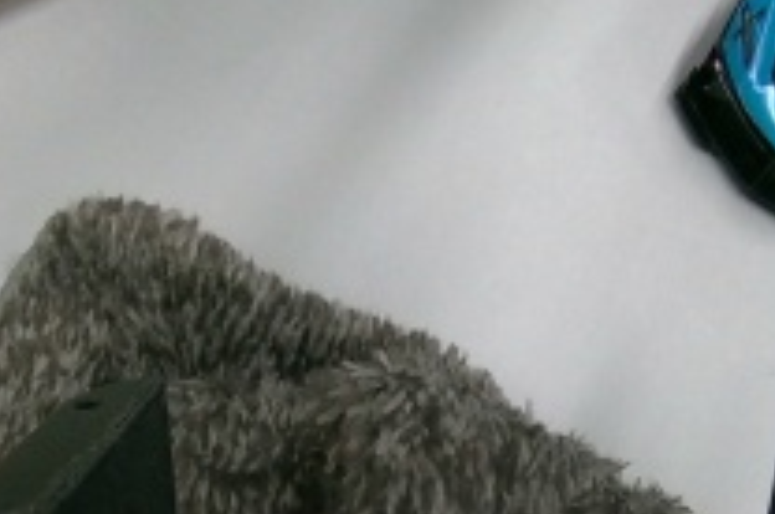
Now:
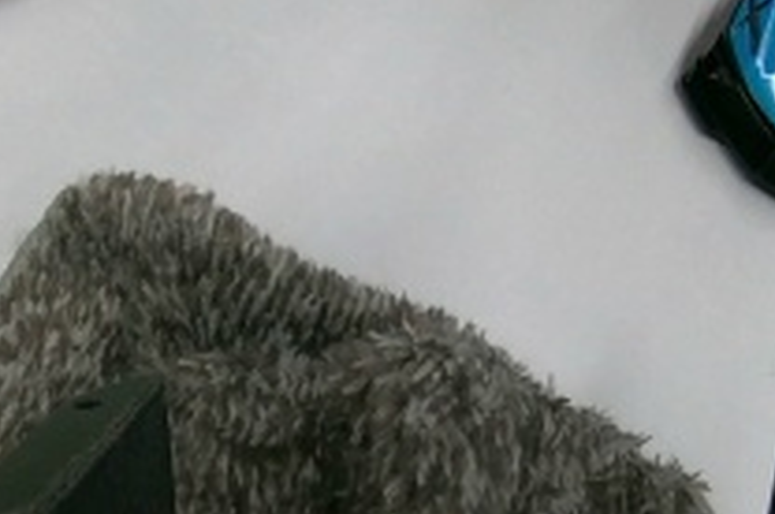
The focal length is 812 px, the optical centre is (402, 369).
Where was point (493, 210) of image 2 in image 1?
[483, 227]
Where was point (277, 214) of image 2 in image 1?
[264, 236]
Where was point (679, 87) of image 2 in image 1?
[673, 100]
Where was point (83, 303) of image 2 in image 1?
[72, 328]
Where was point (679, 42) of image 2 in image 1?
[674, 54]
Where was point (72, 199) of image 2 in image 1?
[61, 224]
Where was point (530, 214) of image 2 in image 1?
[520, 230]
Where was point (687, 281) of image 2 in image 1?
[678, 297]
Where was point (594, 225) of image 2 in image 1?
[584, 241]
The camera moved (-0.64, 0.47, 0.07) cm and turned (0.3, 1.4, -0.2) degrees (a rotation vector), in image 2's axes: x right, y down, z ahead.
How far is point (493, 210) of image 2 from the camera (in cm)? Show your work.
Match in image 1: (483, 227)
Lens distortion: small
Without the rotation = (483, 227) rotated by (-0.3, -1.4, 0.2) degrees = (463, 232)
Disparity in x = 463 - 493 = -30 px
Pixels from centre = 463 - 402 = 61 px
Depth = (focal length * move right - pixels from centre * move ahead) / disparity = (812 * (-0.64) - 61 * 0.07) / (-30) = (-519.68 - 4.27) / (-30) = -523.95 / (-30) = 17.5 cm
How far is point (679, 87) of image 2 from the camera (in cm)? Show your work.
Match in image 1: (673, 100)
Lens distortion: small
Without the rotation = (673, 100) rotated by (-0.3, -1.4, 0.2) degrees = (652, 108)
Disparity in x = 652 - 679 = -27 px
Pixels from centre = 652 - 402 = 250 px
Depth = (focal length * move right - pixels from centre * move ahead) / disparity = (812 * (-0.64) - 250 * 0.07) / (-27) = (-519.68 - 17.5) / (-27) = -537.18 / (-27) = 19.9 cm
